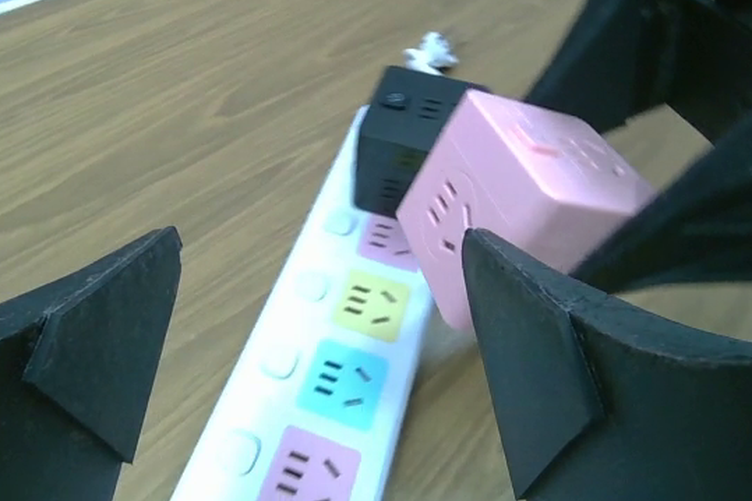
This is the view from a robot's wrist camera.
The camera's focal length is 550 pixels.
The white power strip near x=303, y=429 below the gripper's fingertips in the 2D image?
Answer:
Yes.
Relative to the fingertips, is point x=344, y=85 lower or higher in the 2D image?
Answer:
Higher.
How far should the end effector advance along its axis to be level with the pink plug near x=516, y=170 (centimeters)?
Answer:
2.0 centimeters.
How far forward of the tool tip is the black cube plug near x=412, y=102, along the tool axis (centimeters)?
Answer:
12.6 centimeters.
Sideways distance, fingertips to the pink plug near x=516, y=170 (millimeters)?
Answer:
Right by 57 millimeters.
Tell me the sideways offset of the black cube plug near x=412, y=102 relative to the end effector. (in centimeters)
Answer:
Right by 4.2 centimeters.
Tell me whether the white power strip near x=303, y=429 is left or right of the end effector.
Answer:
Left.
